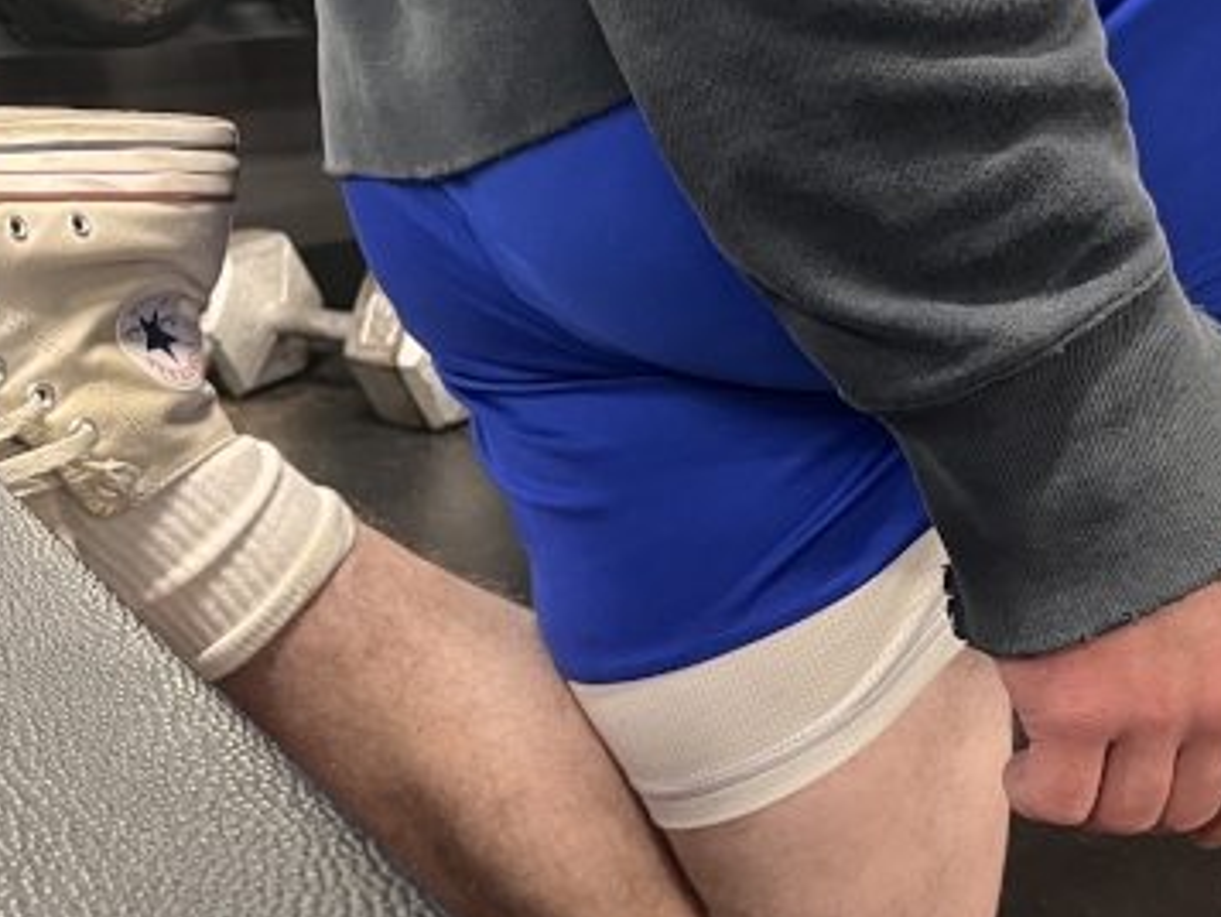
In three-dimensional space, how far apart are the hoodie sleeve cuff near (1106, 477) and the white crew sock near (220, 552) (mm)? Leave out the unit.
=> 476
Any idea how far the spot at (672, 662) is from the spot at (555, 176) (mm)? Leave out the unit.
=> 210
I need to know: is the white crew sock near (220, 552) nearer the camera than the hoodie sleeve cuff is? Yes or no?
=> no
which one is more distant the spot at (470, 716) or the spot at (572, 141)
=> spot at (470, 716)
